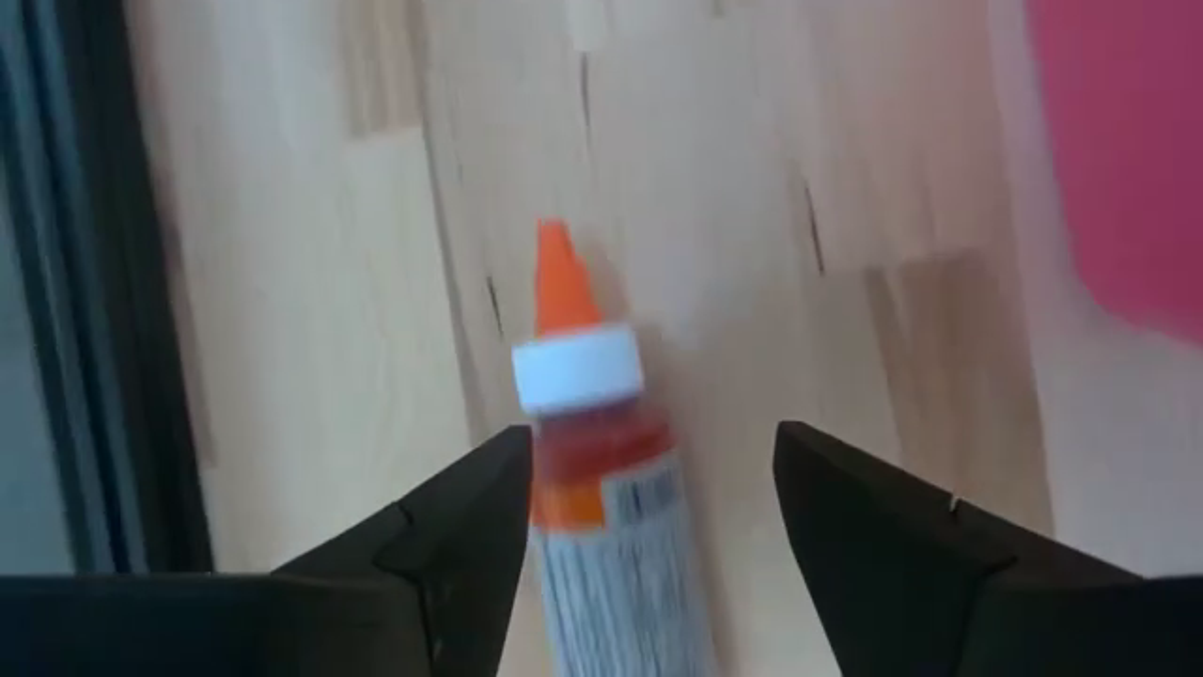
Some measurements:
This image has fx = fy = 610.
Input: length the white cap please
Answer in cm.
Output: about 2.6 centimetres
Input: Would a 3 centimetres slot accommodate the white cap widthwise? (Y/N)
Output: Y
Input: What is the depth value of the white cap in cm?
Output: about 12.4 centimetres
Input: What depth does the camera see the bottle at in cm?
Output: about 12.3 centimetres
